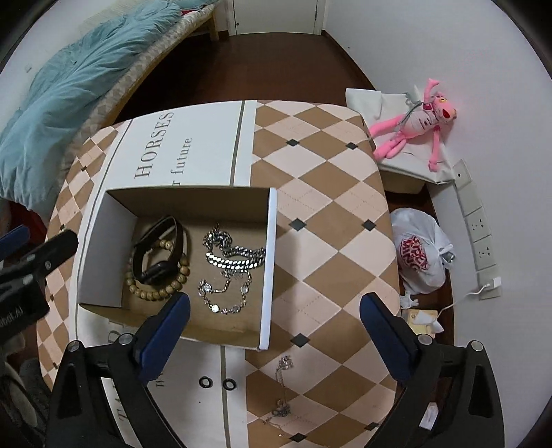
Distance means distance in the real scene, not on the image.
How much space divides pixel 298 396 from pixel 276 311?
95mm

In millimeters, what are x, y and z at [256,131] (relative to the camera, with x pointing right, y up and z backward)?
(-26, 148, -276)

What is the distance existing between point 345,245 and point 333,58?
69.11 inches

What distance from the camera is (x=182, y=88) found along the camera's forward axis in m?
1.026

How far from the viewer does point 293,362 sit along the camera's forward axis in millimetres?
180

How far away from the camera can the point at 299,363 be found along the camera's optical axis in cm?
18.0

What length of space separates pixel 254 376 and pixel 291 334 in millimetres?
58

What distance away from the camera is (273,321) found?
0.195 metres

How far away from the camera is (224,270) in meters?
0.209

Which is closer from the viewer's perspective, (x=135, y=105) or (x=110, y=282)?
(x=110, y=282)

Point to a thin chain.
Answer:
(281,409)

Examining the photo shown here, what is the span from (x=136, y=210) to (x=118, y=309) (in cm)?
11.5

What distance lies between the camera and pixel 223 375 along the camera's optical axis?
174mm

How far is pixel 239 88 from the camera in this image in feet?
3.285

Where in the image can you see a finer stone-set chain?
[224, 298]

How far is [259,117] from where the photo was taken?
0.941ft

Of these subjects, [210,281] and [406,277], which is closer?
[210,281]

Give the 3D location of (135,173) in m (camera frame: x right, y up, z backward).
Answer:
(-0.204, 0.091, -0.255)

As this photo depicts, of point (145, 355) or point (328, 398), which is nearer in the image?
point (145, 355)
